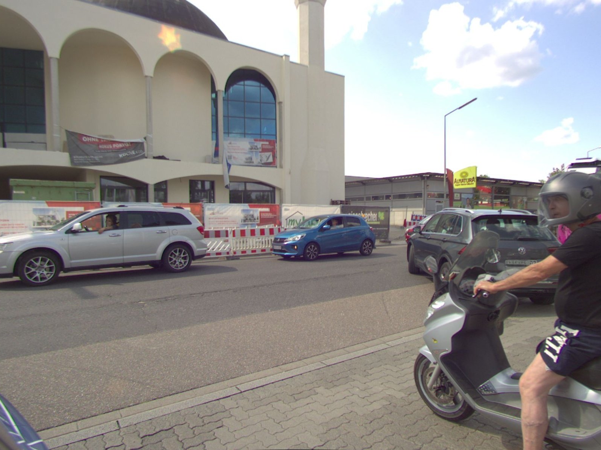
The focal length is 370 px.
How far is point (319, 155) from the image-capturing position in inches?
1053

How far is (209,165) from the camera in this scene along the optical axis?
72.7ft

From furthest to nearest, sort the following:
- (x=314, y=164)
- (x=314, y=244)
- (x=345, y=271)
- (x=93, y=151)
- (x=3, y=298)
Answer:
(x=314, y=164)
(x=93, y=151)
(x=314, y=244)
(x=345, y=271)
(x=3, y=298)

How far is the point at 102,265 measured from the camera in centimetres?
847

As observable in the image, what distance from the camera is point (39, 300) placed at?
636cm

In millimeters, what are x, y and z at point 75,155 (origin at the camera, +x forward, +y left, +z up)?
(18273, 10954, 3293)

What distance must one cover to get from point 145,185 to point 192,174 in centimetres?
263

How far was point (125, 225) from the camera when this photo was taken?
8.74 metres

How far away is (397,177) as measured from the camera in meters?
34.1

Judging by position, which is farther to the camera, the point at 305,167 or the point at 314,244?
the point at 305,167

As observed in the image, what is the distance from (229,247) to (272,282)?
24.2 ft

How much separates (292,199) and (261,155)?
11.8ft

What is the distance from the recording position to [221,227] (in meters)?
15.0

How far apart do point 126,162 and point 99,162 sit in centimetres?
127

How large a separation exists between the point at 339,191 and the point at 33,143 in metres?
19.7

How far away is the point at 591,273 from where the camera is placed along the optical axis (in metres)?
1.85

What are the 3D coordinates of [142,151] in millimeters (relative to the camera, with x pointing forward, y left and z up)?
(20133, 8476, 3846)

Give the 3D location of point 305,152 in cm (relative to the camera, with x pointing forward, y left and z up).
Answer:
(2666, -37, 503)

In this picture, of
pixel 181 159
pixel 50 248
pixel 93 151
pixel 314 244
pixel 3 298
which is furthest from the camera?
pixel 181 159

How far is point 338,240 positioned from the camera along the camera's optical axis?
40.7ft

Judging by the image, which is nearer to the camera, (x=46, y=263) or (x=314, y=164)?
(x=46, y=263)

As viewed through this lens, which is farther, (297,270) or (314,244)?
(314,244)

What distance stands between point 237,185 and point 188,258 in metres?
15.7
